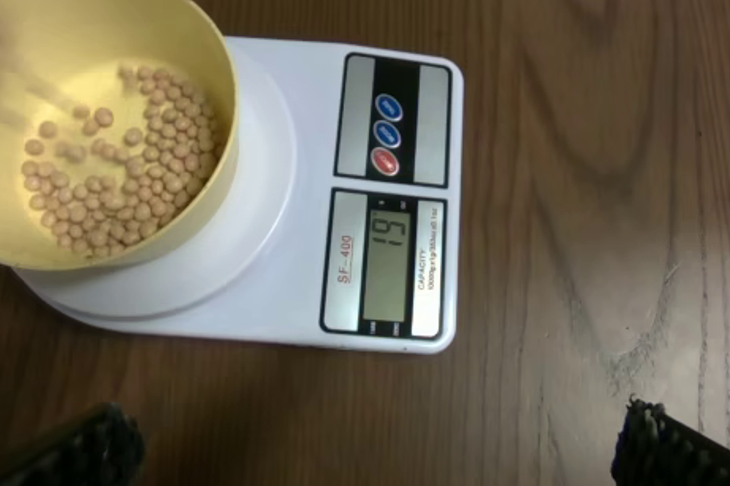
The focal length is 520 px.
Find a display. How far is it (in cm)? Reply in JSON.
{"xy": [387, 224], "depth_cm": 24.4}
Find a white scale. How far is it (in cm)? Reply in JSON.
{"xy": [317, 265], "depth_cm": 23.6}
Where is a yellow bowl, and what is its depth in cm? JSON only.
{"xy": [87, 21], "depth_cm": 21.5}
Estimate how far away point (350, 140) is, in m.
0.252
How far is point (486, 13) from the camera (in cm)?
29.3
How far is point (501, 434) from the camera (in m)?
0.239
